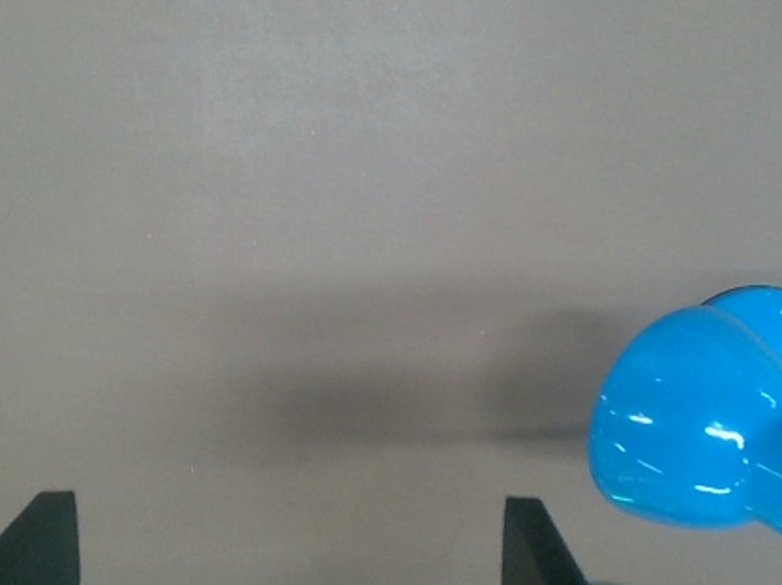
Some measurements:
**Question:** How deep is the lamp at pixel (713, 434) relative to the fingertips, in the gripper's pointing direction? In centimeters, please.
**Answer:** 15.6

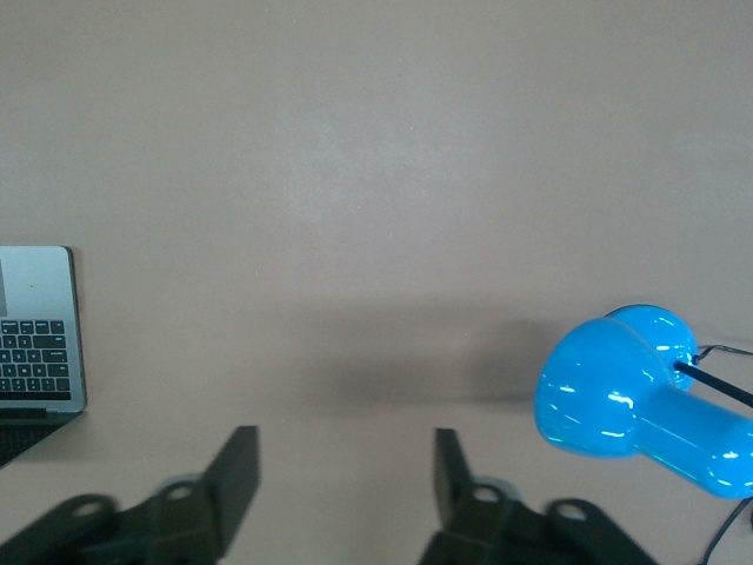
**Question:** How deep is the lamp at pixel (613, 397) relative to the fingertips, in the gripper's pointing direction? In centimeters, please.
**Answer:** 15.3

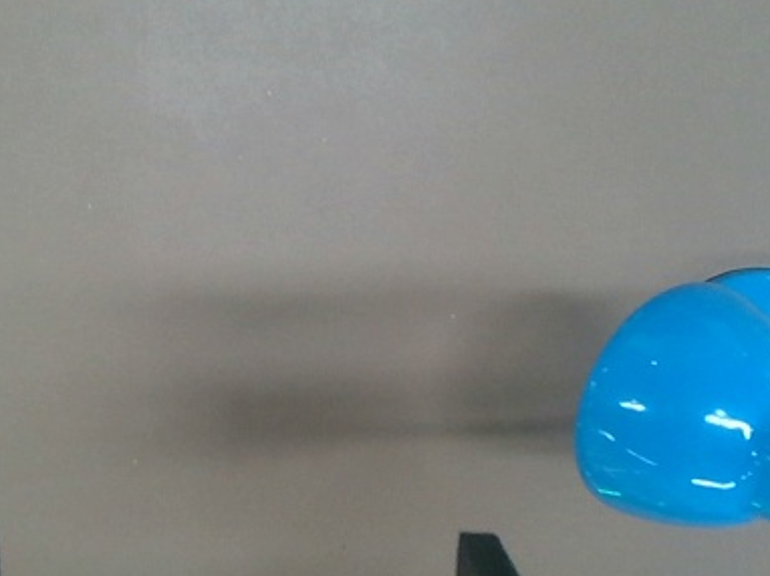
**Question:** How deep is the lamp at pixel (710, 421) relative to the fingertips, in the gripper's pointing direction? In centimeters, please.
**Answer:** 14.8

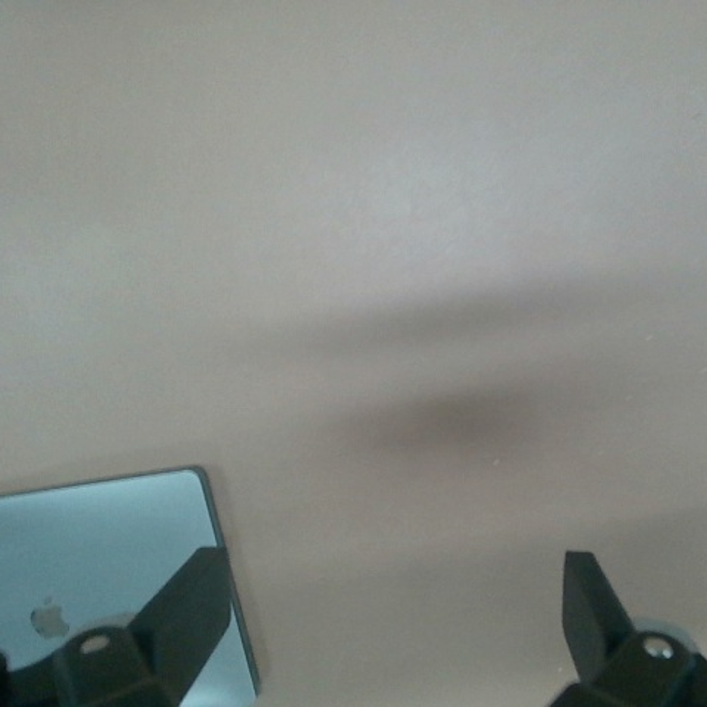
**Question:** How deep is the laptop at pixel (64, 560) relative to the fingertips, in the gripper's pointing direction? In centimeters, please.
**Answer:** 27.9

